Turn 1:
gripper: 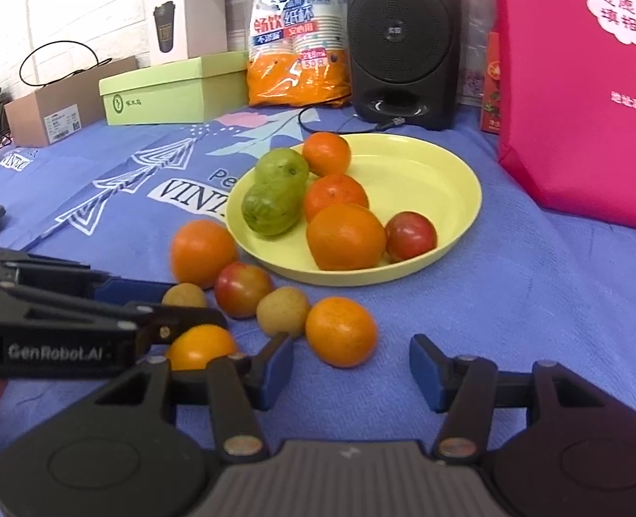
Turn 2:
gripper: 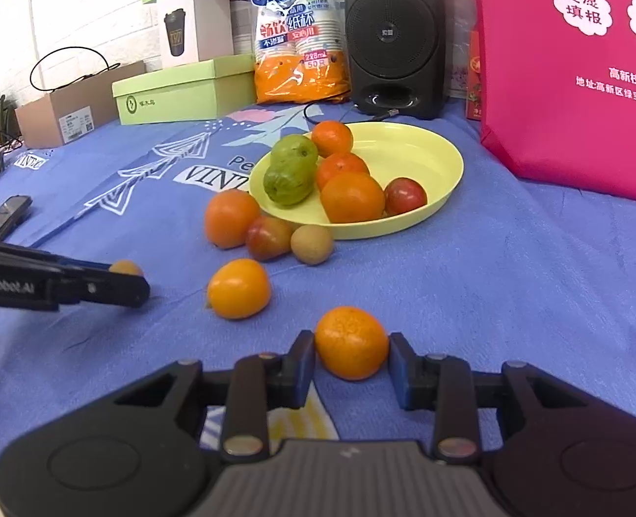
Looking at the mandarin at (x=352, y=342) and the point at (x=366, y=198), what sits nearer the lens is the mandarin at (x=352, y=342).
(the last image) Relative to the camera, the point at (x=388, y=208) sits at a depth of 24.8 centimeters.
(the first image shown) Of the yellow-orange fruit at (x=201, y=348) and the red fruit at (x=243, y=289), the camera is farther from the red fruit.
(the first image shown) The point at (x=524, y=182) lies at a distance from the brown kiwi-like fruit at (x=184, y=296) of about 24.7 centimeters.
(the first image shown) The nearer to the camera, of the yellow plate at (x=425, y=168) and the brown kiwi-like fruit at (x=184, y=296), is the brown kiwi-like fruit.
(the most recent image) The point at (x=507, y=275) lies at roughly 20.3 centimeters from the camera.
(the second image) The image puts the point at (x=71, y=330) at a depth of 20.1 centimeters.
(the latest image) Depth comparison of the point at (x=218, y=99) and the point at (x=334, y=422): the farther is the point at (x=218, y=99).
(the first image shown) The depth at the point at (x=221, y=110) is 47.3 centimeters.
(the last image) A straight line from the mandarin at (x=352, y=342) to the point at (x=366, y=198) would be 12.7 centimeters long.
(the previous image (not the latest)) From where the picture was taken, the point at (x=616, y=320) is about 15.5 centimeters away.
